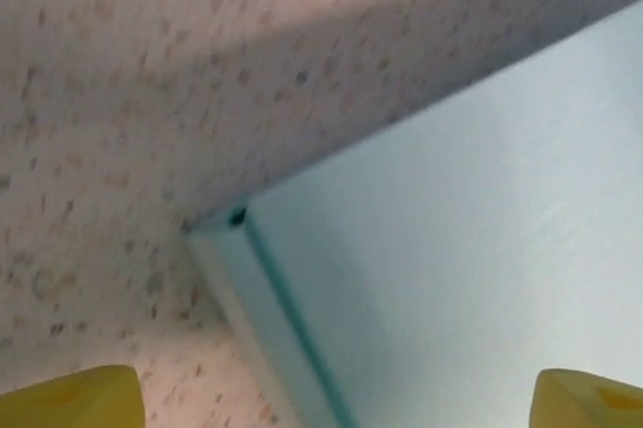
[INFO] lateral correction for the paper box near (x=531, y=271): Right
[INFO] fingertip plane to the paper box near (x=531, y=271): 39 millimeters
